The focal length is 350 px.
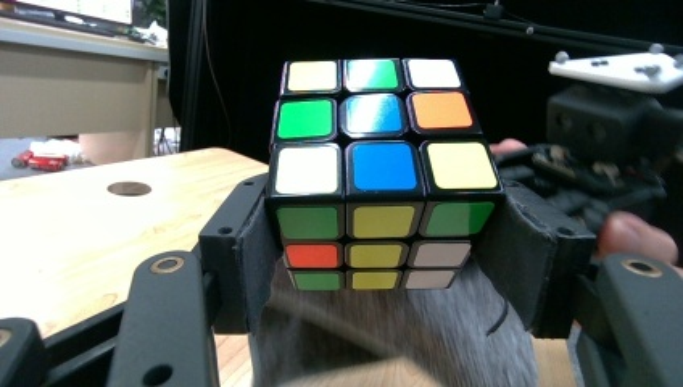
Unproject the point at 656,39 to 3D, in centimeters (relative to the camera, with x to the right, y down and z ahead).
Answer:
(84.6, -41.3, 93.3)

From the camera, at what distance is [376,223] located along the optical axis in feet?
0.299

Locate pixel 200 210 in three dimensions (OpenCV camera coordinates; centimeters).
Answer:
(-17.3, 2.1, 42.9)

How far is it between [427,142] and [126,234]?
35.0 centimetres

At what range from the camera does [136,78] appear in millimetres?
1641

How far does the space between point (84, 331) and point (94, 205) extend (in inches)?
15.41

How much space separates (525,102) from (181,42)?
51.97 inches

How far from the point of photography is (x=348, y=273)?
11.4 cm

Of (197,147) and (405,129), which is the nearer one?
(405,129)

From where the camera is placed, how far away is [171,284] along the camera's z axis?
63mm

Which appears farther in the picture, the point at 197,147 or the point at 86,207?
the point at 197,147

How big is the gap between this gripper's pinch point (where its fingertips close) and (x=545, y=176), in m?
0.142

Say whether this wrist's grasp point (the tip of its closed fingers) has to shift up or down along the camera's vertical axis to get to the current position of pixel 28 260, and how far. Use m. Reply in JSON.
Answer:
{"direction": "down", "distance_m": 0.047}

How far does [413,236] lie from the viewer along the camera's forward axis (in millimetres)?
95

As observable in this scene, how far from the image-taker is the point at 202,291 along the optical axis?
62 millimetres

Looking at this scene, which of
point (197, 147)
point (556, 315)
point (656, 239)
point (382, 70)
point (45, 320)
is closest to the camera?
point (556, 315)

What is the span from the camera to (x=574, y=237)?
0.220 ft

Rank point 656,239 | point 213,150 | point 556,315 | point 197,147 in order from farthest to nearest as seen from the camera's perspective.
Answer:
point 197,147, point 213,150, point 656,239, point 556,315

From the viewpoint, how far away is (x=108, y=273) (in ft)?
0.948

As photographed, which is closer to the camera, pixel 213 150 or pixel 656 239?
pixel 656 239

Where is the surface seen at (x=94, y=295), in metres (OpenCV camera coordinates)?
(-0.187, 0.077, 0.262)

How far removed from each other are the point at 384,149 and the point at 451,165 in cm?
1.8

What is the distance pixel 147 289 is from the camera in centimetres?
6.2

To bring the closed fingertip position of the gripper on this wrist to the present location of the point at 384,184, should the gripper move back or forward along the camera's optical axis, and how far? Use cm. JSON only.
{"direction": "back", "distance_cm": 2.7}

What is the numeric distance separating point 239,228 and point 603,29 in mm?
1255

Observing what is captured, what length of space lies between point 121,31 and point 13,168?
84.9cm

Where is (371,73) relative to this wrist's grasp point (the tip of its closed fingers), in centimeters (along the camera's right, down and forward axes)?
(0.0, -4.7, 0.2)
